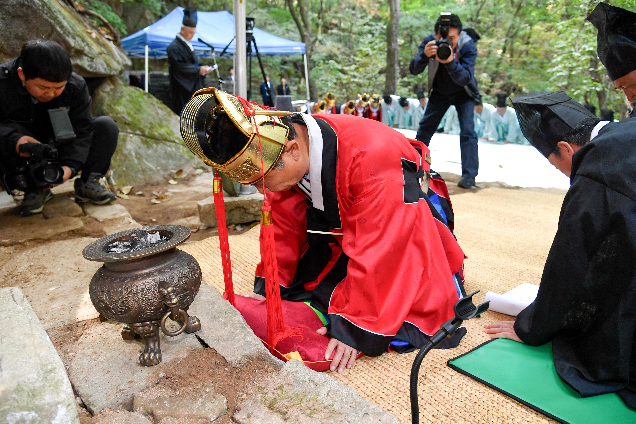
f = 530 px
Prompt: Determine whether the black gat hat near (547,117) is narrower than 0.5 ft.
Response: No.

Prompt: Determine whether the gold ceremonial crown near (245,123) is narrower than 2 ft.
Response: Yes.

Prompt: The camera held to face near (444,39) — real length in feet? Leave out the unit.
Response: 1.1

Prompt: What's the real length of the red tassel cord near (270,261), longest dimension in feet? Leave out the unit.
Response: 2.4

